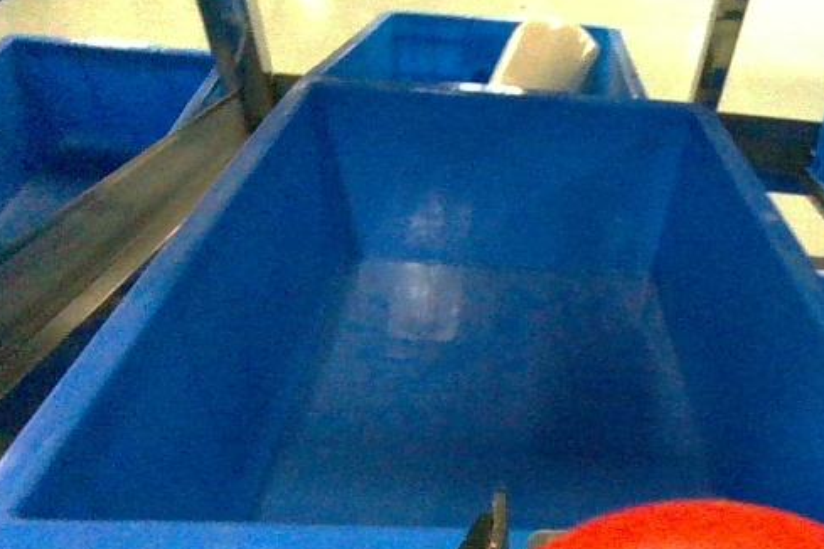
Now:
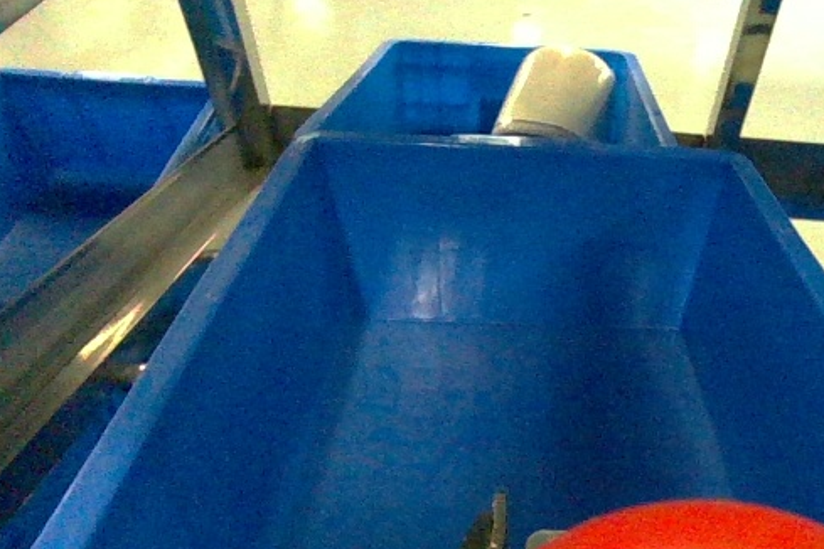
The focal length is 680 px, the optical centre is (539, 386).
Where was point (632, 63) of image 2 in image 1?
[615, 36]
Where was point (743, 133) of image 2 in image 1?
[721, 108]
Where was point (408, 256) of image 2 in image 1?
[399, 196]
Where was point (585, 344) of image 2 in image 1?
[562, 284]
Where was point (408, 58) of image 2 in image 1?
[405, 29]
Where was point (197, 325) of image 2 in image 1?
[210, 215]
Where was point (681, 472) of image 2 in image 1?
[645, 390]
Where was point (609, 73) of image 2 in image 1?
[593, 45]
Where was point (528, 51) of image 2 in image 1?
[518, 24]
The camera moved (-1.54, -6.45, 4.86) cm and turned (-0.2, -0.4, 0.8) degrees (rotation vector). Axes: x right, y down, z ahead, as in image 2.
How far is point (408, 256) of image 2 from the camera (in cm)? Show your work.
Match in image 1: (399, 196)
Lens distortion: small
Without the rotation = (399, 196) rotated by (0.2, 0.4, -0.8) degrees = (401, 196)
Shift in y = 196 - 256 = -60 px
Pixels from centre = 196 - 386 = -190 px
Depth = (focal length × move down - pixels from centre × move ahead) / shift = (680 × (-6.45) - (-190) × 4.86) / (-60) = (-4386 - (-923.4)) / (-60) = -3462.6 / (-60) = 57.7 cm
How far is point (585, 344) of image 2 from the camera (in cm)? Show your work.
Match in image 1: (562, 284)
Lens distortion: small
Without the rotation = (562, 284) rotated by (0.2, 0.4, -0.8) degrees = (565, 281)
Shift in y = 281 - 344 = -63 px
Pixels from centre = 281 - 386 = -105 px
Depth = (focal length × move down - pixels from centre × move ahead) / shift = (680 × (-6.45) - (-105) × 4.86) / (-63) = (-4386 - (-510.3)) / (-63) = -3875.7 / (-63) = 61.5 cm
